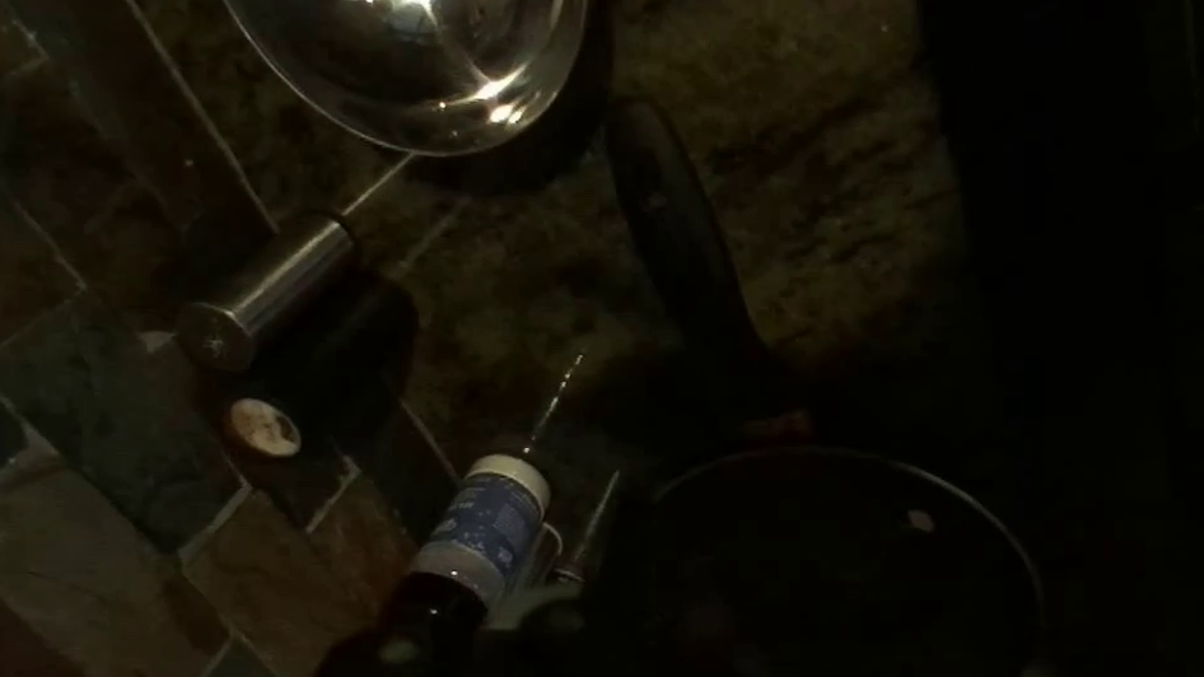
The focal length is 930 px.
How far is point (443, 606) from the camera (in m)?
0.41
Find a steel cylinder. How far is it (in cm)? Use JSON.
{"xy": [285, 276], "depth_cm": 38.0}
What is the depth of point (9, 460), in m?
0.29
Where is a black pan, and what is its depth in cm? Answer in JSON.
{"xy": [821, 592], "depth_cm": 49.7}
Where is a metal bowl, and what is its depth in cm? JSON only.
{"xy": [411, 46], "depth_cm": 31.1}
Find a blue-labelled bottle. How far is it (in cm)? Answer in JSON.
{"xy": [481, 522], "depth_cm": 44.4}
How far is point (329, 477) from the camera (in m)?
0.42
